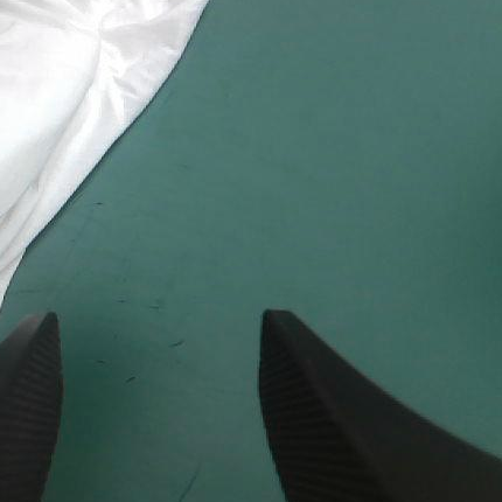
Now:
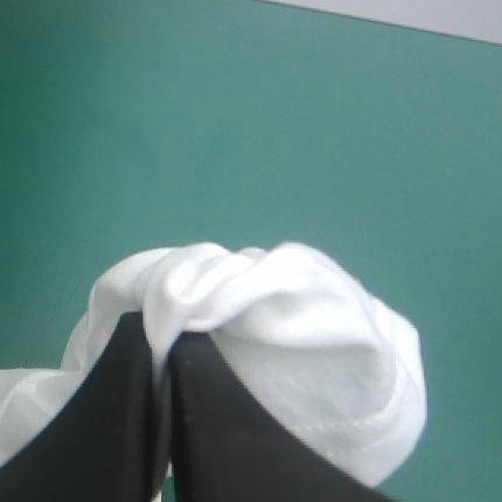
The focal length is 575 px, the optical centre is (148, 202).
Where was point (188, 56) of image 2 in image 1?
out of view
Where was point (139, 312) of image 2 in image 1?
moved
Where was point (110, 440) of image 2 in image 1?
on the gripper
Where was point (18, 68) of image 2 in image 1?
out of view
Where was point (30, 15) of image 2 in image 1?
out of view
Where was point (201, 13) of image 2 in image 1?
out of view
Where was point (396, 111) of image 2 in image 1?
out of view
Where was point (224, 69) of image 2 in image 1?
out of view
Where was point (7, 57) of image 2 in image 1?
out of view
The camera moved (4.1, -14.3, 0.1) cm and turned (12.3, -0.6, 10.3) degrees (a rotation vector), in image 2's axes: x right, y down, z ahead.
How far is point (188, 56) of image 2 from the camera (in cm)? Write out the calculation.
Same point in image 1: out of view, so can't triangulate
Estimated depth ≈ 51.0 cm
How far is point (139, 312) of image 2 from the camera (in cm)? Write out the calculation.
Same point in image 1: it moved, so can't triangulate
Estimated depth ≈ 11.6 cm
